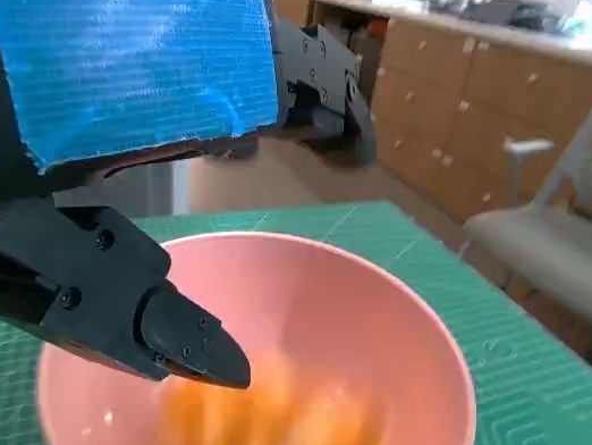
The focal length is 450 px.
Q1. Depth reading at the spot at pixel (423, 208) (millimetres)? A rough figure will do. Answer in JSON.
A1. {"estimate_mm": 2231}

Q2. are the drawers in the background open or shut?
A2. shut

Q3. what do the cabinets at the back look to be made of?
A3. wood, or wood-look panels

Q4. Pick the farther one: the bowl at (372, 329) or the chair at (565, 238). Answer in JSON.
A4. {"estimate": "chair"}

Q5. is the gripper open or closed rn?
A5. open

